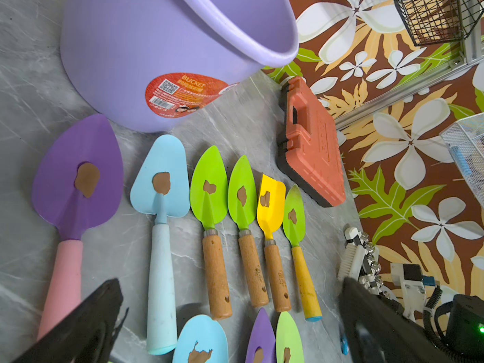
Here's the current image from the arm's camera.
If the picture stays fixed, which way must the frame move to put the light-blue trowel at (160, 188) in the centre, right or left?
Left.
If I drag the light-blue trowel at (160, 188) straight away from the purple trowel at (261, 351), which way does it move in the image, left or right?
Left.
